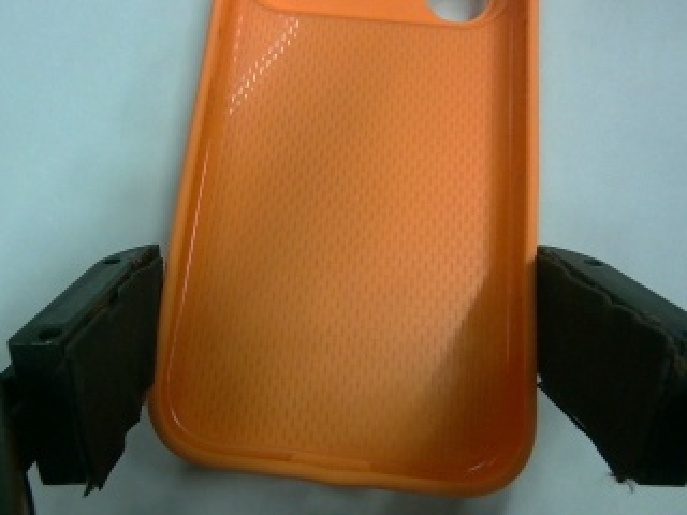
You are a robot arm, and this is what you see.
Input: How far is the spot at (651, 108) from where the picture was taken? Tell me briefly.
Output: About 13.1 cm from the camera.
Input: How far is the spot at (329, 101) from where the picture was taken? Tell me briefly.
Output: About 10.0 cm from the camera.
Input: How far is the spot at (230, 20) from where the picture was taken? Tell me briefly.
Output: About 10.1 cm from the camera.
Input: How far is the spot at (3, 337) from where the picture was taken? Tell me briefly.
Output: About 10.2 cm from the camera.
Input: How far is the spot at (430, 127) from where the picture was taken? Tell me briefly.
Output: About 10.0 cm from the camera.
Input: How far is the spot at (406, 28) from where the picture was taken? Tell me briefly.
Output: About 10.5 cm from the camera.
